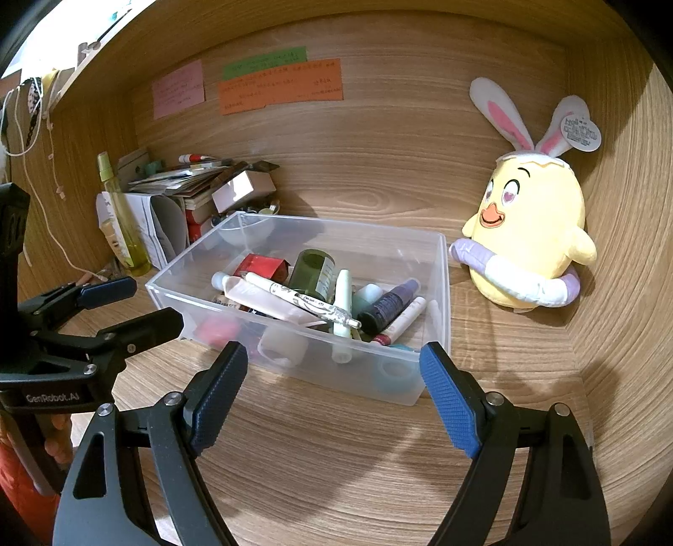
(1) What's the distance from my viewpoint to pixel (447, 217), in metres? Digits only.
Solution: 0.351
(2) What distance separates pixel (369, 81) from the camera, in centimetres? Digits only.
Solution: 26.7
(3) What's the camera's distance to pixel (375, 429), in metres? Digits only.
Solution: 0.171
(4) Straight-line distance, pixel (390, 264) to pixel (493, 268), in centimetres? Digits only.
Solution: 12.0
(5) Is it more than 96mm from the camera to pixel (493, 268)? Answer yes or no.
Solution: yes
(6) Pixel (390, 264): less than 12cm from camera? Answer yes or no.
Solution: no
